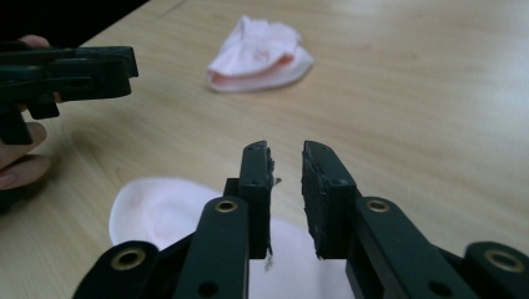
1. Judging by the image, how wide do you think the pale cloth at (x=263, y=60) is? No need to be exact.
8 cm
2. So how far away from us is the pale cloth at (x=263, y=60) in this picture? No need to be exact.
23 cm
